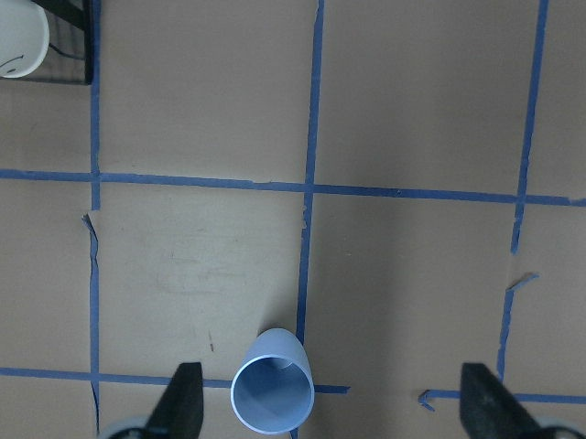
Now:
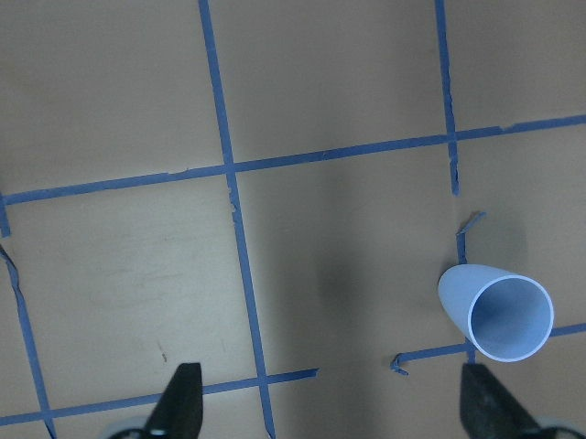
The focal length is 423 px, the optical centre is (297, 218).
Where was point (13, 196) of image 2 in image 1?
[109, 175]
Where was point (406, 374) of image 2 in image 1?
[433, 410]
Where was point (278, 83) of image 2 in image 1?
[370, 119]
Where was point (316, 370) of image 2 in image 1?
[347, 388]
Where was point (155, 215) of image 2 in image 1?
[232, 217]
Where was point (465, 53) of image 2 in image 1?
[550, 124]
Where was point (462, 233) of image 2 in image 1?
[512, 290]
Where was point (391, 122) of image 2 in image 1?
[467, 174]
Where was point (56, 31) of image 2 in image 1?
[180, 34]
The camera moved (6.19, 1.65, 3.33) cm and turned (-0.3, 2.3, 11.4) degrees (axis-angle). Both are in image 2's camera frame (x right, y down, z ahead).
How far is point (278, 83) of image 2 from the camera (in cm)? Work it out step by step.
Match in image 1: (370, 119)
Lens distortion: small
Without the rotation = (370, 119) rotated by (0.3, -2.3, -11.4) degrees = (332, 106)
Shift in x = 332 − 278 = 54 px
Pixels from centre = 332 − 297 = 35 px
Depth = (focal length × move right − pixels from centre × move ahead) / shift = (423 × 6.19 − 35 × 3.33) / 54 = (2618.37 − 116.55) / 54 = 2501.82 / 54 = 46.3 cm
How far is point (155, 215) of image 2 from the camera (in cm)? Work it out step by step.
Match in image 1: (232, 217)
Lens distortion: small
Without the rotation = (232, 217) rotated by (0.3, -2.3, -11.4) degrees = (215, 229)
Shift in x = 215 − 155 = 60 px
Pixels from centre = 215 − 297 = -82 px
Depth = (focal length × move right − pixels from centre × move ahead) / shift = (423 × 6.19 − (-82) × 3.33) / 60 = (2618.37 − (-273.06)) / 60 = 2891.43 / 60 = 48.2 cm
